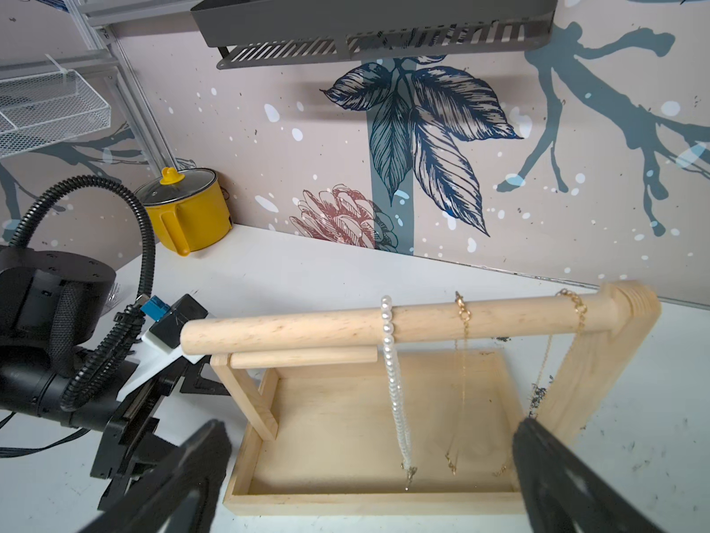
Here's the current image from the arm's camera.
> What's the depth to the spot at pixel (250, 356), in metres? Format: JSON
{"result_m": 0.244}
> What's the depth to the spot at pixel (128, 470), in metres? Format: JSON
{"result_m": 0.254}
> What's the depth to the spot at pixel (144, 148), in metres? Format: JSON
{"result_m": 0.742}
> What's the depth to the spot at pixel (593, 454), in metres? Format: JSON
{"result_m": 0.304}
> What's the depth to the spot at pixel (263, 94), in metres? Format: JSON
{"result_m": 0.575}
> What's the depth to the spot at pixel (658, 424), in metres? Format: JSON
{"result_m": 0.314}
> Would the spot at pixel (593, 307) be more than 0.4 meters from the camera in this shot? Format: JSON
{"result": false}
